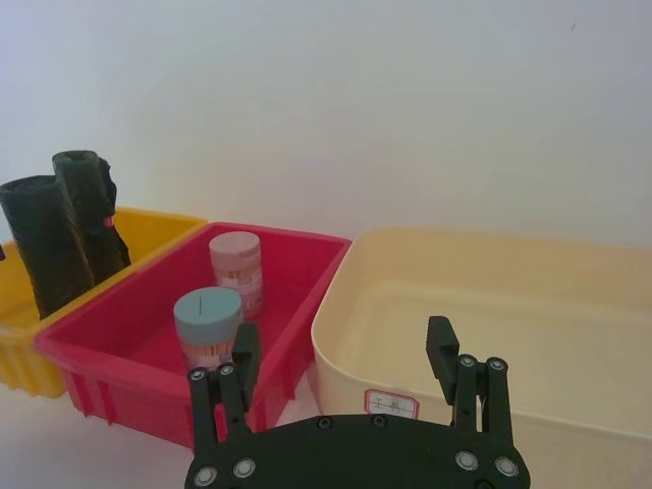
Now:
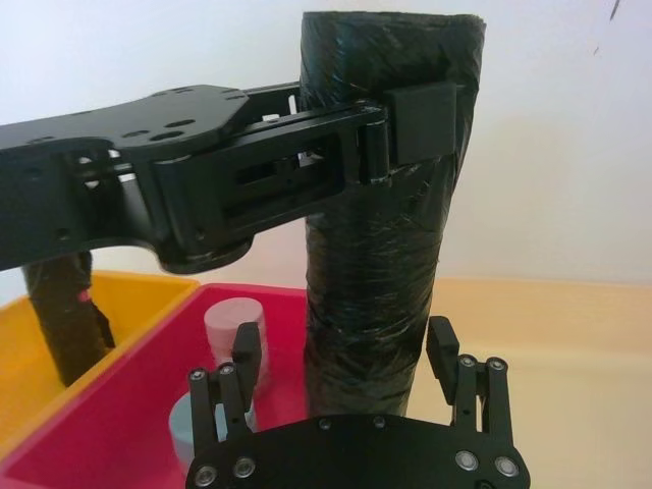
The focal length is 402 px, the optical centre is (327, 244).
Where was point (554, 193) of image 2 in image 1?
[528, 159]
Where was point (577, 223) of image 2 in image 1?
[546, 188]
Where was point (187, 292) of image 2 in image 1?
[195, 228]
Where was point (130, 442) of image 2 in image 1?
[142, 341]
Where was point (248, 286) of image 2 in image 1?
[248, 226]
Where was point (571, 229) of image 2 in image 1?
[541, 194]
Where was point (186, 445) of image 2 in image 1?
[190, 327]
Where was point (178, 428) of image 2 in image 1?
[179, 314]
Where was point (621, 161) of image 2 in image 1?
[589, 132]
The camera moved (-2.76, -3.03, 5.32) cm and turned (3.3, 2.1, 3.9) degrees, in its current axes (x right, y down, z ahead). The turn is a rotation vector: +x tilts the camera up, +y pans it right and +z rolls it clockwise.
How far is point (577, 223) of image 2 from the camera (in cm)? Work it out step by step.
In image 1: (546, 188)
Lens distortion: small
Corrected for the turn = (546, 188) rotated by (-3.3, -2.1, -3.9) degrees = (522, 198)
Shift in x = 522 − 577 = -55 px
Pixels from centre = 522 − 327 = 195 px
Depth = (focal length × move right − pixels from centre × move ahead) ÷ shift = (402 × (-2.76) − 195 × 5.32) ÷ (-55) = (-1109.52 − 1037.4) ÷ (-55) = -2146.92 ÷ (-55) = 39.0 cm
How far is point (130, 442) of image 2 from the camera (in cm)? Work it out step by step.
In image 1: (142, 341)
Lens distortion: small
Corrected for the turn = (142, 341) rotated by (-3.3, -2.1, -3.9) degrees = (129, 381)
Shift in y = 381 − 442 = -61 px
Pixels from centre = 381 − 244 = 137 px
Depth = (focal length × move down − pixels from centre × move ahead) ÷ shift = (402 × (-3.03) − 137 × 5.32) ÷ (-61) = (-1218.06 − 728.84) ÷ (-61) = -1946.9 ÷ (-61) = 31.9 cm
